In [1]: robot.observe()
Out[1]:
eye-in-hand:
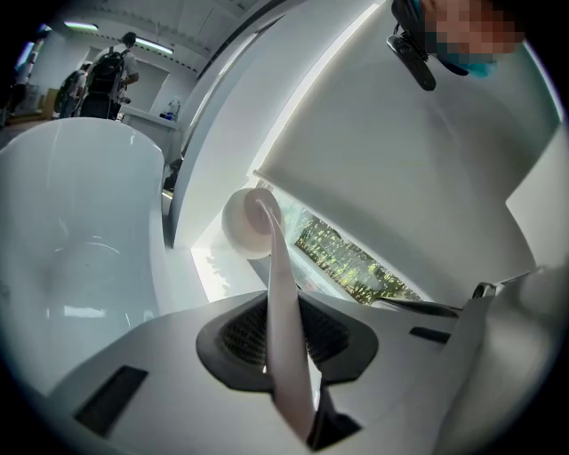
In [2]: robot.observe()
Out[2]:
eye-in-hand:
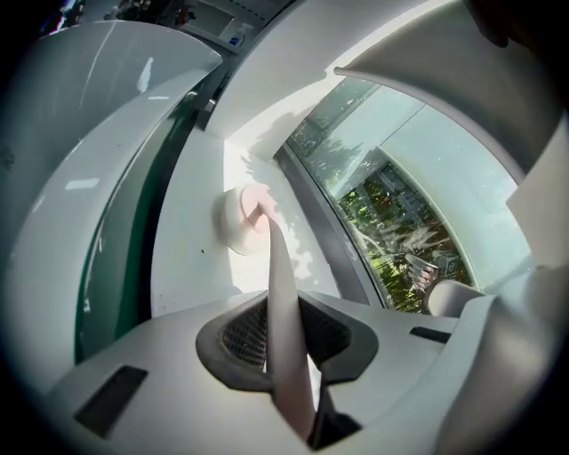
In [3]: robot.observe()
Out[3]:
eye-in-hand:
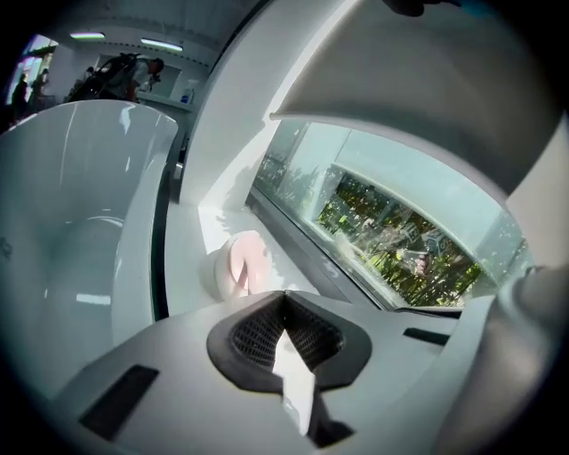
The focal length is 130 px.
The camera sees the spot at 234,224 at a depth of 15.5 inches.
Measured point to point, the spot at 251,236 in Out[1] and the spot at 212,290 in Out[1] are 12.0 inches apart.
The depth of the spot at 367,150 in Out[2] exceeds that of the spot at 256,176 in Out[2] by 6.1 inches.
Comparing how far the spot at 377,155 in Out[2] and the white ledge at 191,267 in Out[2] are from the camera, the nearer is the white ledge at 191,267 in Out[2].
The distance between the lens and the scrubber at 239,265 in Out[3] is 8.3 inches.
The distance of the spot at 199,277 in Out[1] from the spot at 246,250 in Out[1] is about 12.3 inches.
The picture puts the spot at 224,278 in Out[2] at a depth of 5.7 inches.
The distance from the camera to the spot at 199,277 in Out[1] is 13.7 inches.
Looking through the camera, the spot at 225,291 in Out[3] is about 7.5 inches away.
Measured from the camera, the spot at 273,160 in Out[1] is 14.2 inches away.
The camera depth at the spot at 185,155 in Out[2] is 8.1 inches.
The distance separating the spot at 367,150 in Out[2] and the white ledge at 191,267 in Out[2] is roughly 26.6 inches.
